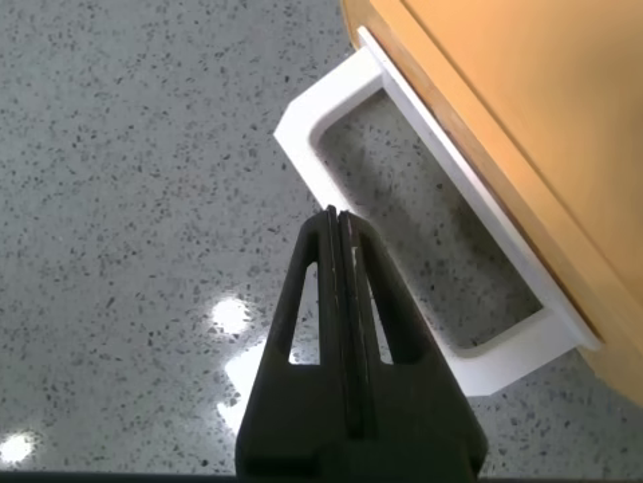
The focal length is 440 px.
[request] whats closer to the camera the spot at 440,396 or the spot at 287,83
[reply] The spot at 440,396.
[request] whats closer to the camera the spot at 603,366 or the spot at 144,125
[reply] The spot at 603,366.
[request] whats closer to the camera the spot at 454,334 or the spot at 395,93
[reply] The spot at 395,93.
